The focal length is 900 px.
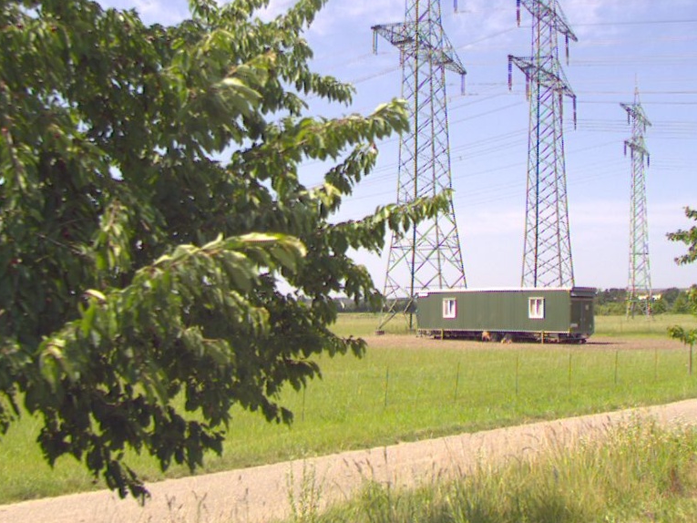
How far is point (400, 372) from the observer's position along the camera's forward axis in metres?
31.6

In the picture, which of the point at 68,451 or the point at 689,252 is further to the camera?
the point at 689,252

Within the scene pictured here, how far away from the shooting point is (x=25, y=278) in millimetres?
4028

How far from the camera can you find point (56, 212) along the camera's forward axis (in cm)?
423

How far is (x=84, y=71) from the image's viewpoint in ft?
15.9

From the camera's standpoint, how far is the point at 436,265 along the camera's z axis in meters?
73.9

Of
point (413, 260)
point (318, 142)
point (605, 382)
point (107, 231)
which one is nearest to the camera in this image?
point (107, 231)

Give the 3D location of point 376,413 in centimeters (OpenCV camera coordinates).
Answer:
(57, 318, 1988)

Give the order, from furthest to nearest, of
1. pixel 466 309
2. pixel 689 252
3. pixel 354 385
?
pixel 466 309 > pixel 354 385 > pixel 689 252

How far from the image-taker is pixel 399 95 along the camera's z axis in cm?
457

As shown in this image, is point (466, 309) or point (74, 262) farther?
point (466, 309)

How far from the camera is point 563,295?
57.8 m

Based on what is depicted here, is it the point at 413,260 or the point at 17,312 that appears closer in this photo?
the point at 17,312

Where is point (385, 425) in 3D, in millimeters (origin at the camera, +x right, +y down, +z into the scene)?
(696, 3130, 18098)

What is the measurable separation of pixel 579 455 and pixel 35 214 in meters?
9.28

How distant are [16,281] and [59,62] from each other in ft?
3.75

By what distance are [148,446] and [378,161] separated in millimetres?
9314

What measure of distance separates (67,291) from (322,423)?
14440 millimetres

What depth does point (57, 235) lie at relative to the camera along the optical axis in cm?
414

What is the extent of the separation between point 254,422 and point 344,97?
12.1 m

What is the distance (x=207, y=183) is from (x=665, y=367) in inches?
1212

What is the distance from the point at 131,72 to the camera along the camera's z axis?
504 cm

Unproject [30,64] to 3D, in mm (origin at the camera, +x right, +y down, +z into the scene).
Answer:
(-1589, -946, 4379)
